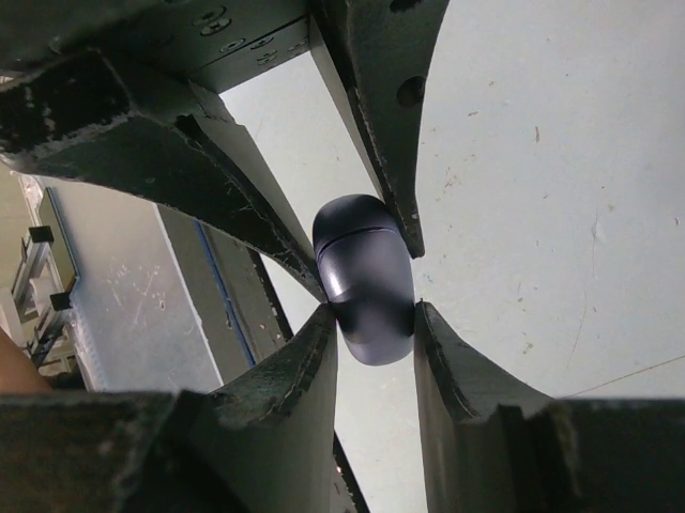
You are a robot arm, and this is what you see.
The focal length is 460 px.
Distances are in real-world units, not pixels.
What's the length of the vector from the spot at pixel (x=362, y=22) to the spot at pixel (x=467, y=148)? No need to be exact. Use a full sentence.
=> From the spot at pixel (x=362, y=22) to the spot at pixel (x=467, y=148) it is 18 centimeters.
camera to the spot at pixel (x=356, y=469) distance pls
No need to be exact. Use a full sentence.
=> Relative to the camera, the spot at pixel (x=356, y=469) sits at a depth of 35 centimeters.
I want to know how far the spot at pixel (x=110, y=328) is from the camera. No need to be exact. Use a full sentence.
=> The spot at pixel (x=110, y=328) lies at roughly 66 centimeters from the camera.
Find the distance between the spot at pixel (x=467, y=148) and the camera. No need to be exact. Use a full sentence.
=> The depth of the spot at pixel (x=467, y=148) is 24 centimeters.
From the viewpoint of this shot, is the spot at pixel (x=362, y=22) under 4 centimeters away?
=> No.
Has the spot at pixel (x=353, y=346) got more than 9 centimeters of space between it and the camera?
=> Yes.
